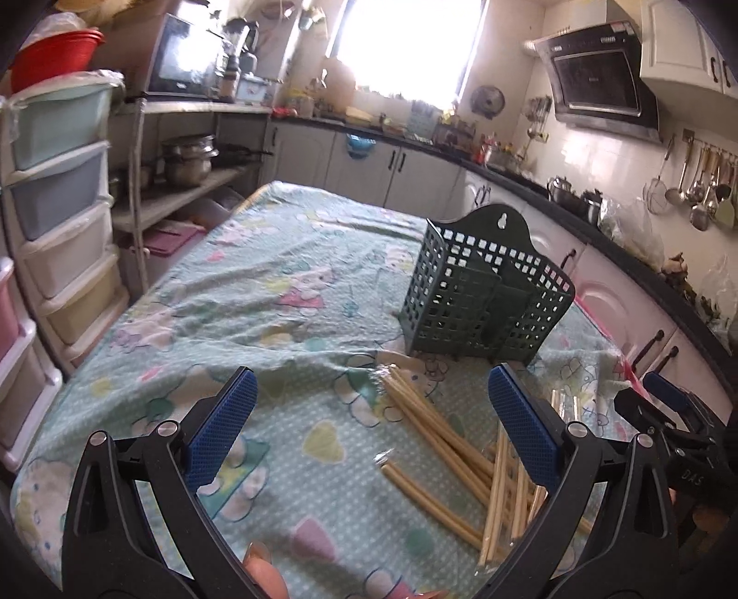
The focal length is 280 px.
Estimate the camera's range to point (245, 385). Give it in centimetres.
9.8 centimetres
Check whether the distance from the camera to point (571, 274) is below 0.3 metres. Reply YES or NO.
NO
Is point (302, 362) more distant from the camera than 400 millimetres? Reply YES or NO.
NO
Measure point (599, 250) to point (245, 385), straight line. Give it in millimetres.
843 millimetres
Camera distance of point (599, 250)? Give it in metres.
0.578 metres
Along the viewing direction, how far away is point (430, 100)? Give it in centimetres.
188.6 centimetres
